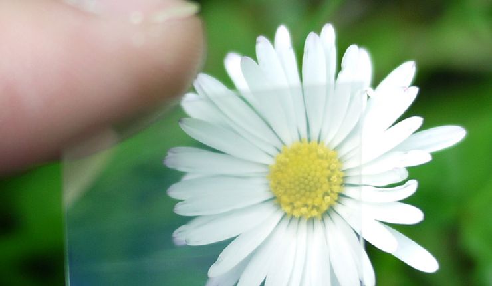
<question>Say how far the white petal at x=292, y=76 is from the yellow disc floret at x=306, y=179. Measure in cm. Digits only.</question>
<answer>0.8</answer>
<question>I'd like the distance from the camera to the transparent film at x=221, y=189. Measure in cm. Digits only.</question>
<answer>6.1</answer>
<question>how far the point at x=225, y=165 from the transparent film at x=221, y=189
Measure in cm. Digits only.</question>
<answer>0.2</answer>
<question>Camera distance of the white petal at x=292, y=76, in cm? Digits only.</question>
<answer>6.3</answer>
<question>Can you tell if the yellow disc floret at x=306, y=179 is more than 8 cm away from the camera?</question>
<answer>No.</answer>
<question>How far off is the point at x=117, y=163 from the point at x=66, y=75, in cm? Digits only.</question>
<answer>1.1</answer>
